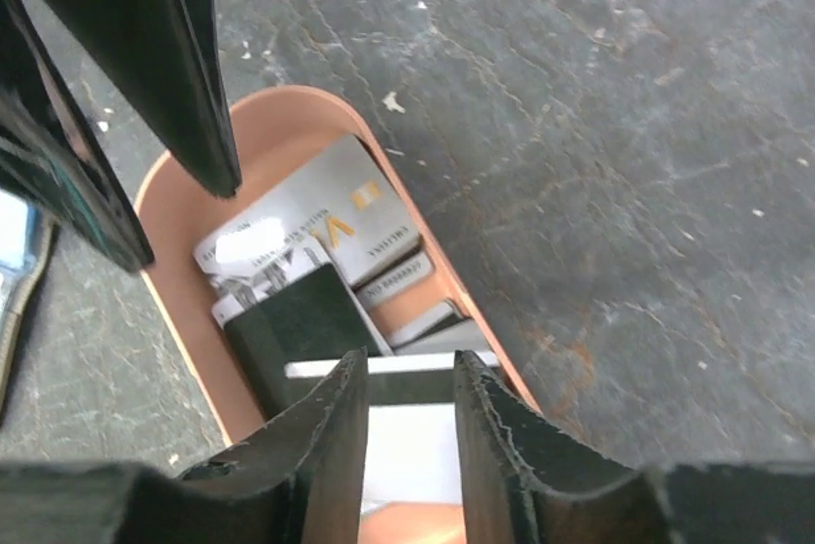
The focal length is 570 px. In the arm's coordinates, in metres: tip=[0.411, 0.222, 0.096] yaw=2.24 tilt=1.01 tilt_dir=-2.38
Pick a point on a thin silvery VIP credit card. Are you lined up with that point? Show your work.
Thin silvery VIP credit card: at (335, 203)
Going straight down, the gripper lands at: (433, 362)
Error right in the picture ~ -0.042 m
Error up in the picture ~ 0.065 m
Picture right, in the arm's axes = (cos(yaw), sin(yaw)) = (cos(2.24), sin(2.24)) = (-0.620, 0.784)
Picture up, in the arm's axes = (-sin(yaw), cos(yaw)) = (-0.784, -0.620)
Move = error right * picture right + error up * picture up = -0.042 * (-0.620, 0.784) + 0.065 * (-0.784, -0.620) = (-0.025, -0.073) m
Goal = tip + move = (0.411, 0.222) + (-0.025, -0.073) = (0.386, 0.149) m
Length of the move = sqrt((-0.025)**2 + (-0.073)**2) = 0.077 m
Lined up (within 0.02 m)? 0.077 >= 0.02, so no
